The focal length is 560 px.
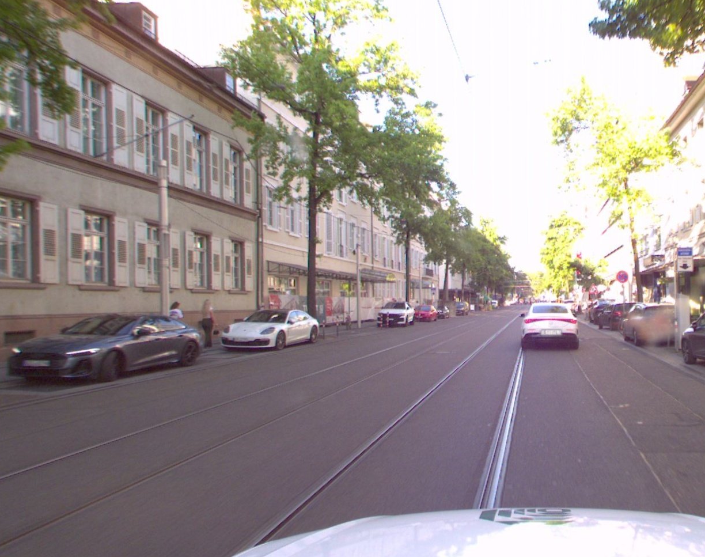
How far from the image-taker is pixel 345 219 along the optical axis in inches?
1773

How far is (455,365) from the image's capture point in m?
13.2

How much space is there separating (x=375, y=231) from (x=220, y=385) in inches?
1635

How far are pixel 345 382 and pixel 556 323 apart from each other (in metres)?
7.28

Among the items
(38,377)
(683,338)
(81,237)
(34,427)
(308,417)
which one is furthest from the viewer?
(81,237)

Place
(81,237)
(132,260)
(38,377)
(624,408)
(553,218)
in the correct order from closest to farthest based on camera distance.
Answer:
(624,408)
(38,377)
(81,237)
(132,260)
(553,218)

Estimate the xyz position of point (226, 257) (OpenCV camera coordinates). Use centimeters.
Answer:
(-533, -93, 2891)

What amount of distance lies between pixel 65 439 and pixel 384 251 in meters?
48.5

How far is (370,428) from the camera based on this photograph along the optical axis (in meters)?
7.03

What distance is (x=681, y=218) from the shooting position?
2824 cm

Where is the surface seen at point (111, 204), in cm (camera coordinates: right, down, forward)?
(-763, -245, 2233)

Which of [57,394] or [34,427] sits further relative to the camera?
[57,394]

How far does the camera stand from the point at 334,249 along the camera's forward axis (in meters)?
42.5

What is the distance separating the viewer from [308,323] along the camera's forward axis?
23.9 meters

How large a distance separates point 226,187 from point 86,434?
21.9 m

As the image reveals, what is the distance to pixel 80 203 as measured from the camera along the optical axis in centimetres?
2111

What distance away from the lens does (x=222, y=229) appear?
28.8m

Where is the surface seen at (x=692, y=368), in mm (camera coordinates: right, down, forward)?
(7635, 2021, 11099)

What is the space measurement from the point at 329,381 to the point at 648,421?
685cm

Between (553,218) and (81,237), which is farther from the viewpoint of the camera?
(553,218)

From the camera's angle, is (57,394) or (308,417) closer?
(308,417)

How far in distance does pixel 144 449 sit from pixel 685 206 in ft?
97.8

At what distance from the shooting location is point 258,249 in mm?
31836
